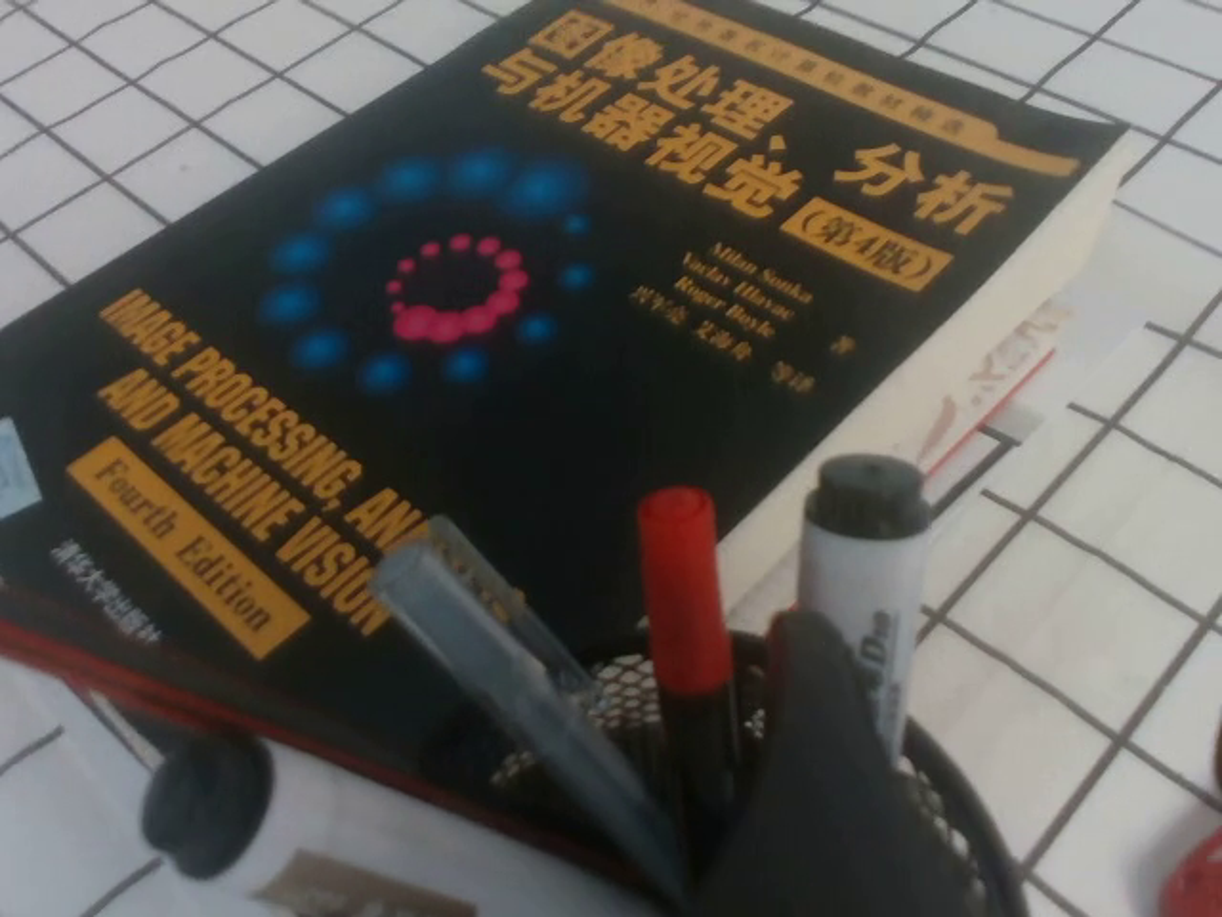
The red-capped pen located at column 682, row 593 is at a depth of 13.7 cm.
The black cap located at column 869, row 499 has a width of 1.3 cm.
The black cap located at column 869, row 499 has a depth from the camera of 13.9 cm.
